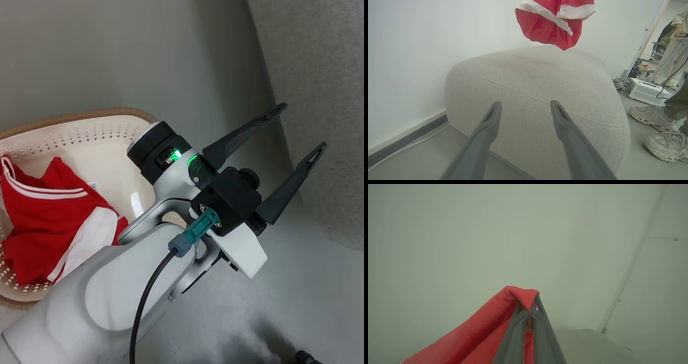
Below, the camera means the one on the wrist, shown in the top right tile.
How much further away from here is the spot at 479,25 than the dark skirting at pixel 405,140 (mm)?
116 mm
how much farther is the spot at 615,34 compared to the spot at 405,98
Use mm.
737 mm
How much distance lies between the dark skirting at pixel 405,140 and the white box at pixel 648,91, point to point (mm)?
1672 mm
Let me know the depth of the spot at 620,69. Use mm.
1281 mm
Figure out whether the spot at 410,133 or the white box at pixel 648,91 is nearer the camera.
the spot at 410,133
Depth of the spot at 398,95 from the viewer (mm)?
397 mm
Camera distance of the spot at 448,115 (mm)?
429 mm
